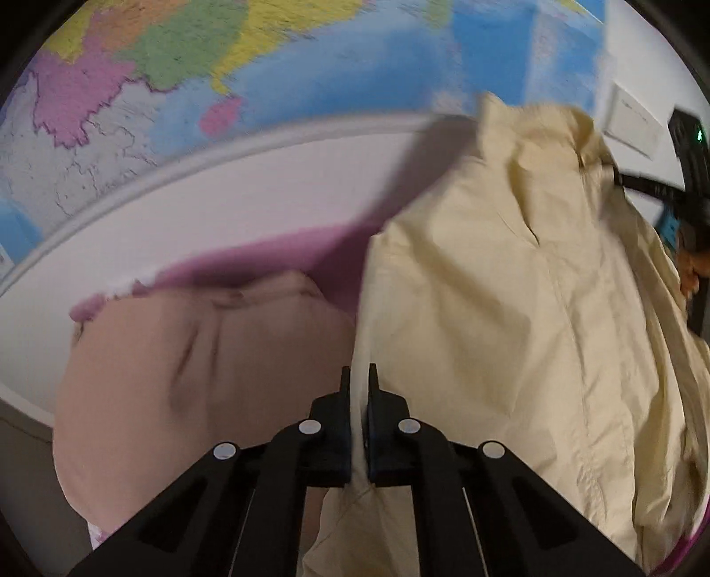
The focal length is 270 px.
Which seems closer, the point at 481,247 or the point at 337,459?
the point at 337,459

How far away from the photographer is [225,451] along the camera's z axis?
60 mm

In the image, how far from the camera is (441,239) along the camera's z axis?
5.89 inches

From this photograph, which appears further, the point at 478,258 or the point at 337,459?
the point at 478,258

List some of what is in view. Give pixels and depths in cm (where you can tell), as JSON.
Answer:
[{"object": "large pale yellow shirt", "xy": [510, 320], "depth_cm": 14.1}, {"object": "world map", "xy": [266, 67]}, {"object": "beige garment", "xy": [191, 377]}]

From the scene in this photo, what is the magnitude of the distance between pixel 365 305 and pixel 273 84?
0.715ft

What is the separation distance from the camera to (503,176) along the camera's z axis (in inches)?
6.85

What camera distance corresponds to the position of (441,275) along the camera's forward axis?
0.153m

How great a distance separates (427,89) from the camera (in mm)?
185

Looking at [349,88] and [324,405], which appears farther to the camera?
[349,88]

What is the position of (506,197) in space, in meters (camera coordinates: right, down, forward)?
(0.114, -0.080, 0.172)

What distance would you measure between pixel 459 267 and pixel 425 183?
0.134 metres

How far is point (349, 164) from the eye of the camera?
0.214 m

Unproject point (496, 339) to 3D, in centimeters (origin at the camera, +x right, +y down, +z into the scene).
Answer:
(7.9, 2.0, 13.9)

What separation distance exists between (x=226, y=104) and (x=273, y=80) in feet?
0.164

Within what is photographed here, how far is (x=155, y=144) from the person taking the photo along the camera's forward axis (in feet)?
0.647

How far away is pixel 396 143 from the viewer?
206 millimetres

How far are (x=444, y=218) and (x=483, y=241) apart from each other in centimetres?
3.0
